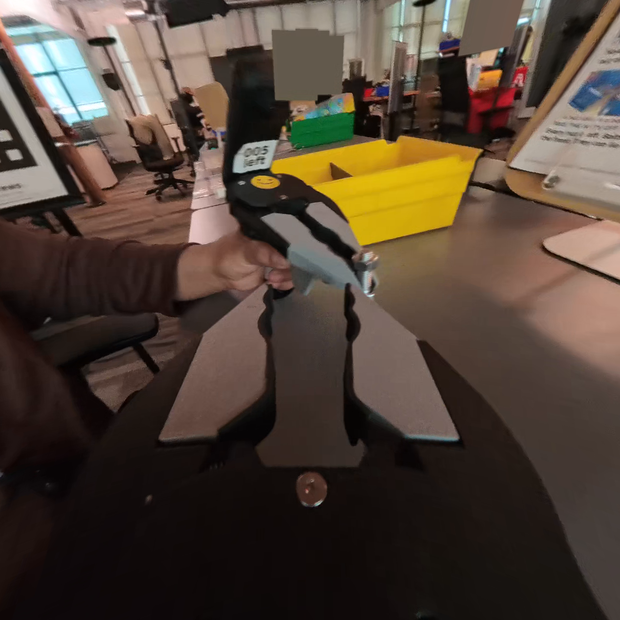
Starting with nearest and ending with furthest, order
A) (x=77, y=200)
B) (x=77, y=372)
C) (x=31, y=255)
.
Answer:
1. (x=31, y=255)
2. (x=77, y=372)
3. (x=77, y=200)

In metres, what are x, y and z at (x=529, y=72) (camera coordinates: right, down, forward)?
(0.558, -0.605, 0.662)

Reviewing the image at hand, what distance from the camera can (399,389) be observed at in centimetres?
7.5

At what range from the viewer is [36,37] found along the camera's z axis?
428.2 cm

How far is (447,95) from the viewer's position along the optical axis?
2188 mm

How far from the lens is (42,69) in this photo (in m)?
4.482

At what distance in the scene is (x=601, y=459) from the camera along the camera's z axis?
0.154 metres

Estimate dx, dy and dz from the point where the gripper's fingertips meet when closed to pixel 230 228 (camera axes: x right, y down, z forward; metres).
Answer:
(-0.161, -0.151, 0.373)

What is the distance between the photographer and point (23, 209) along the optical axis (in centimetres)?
55.5

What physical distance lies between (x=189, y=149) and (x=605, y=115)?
474.8cm

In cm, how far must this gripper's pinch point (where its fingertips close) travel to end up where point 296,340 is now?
11.9

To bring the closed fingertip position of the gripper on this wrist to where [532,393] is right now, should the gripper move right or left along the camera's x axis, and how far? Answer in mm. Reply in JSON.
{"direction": "right", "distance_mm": 163}

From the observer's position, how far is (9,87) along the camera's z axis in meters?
0.531

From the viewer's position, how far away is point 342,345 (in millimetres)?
250

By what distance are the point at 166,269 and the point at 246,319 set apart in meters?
0.266

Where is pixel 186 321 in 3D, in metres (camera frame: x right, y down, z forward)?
(-0.149, 0.014, 0.315)

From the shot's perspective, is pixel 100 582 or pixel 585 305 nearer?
pixel 100 582

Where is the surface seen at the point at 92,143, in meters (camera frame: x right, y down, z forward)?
(-3.697, -2.825, 4.415)

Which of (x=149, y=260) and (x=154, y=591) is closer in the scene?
(x=154, y=591)

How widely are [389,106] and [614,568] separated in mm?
1971

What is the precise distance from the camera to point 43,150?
1.832ft

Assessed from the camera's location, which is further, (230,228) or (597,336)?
(230,228)

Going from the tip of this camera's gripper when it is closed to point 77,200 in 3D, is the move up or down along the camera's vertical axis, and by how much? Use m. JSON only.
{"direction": "up", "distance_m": 0.236}

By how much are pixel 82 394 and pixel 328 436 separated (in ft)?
0.928

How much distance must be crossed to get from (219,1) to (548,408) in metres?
1.888

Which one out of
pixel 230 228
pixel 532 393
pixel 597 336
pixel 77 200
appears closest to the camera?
pixel 532 393

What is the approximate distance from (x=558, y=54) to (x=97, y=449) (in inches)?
38.48
